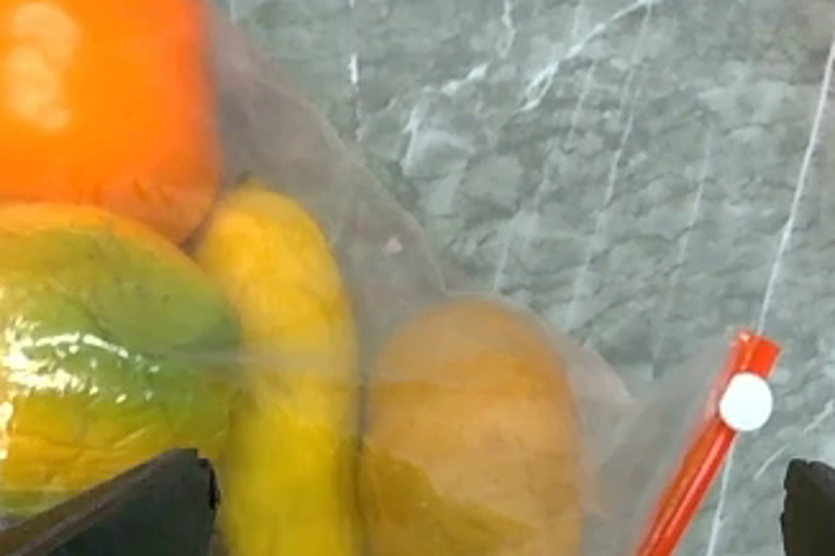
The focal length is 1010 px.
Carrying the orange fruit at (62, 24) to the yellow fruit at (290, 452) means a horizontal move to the right in the frame.
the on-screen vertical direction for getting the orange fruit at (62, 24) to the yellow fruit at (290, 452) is down
